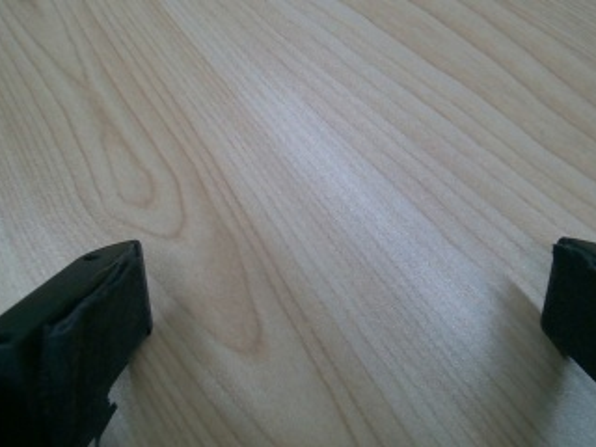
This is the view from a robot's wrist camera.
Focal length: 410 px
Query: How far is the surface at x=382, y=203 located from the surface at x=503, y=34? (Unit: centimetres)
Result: 8.4
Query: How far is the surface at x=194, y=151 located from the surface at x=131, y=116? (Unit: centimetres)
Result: 2.5
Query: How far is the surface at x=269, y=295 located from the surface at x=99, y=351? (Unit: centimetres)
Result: 4.2
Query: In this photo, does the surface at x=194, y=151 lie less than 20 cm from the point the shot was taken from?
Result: Yes.
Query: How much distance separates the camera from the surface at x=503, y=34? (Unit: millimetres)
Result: 140
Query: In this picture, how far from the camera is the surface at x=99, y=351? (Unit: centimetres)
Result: 6.5
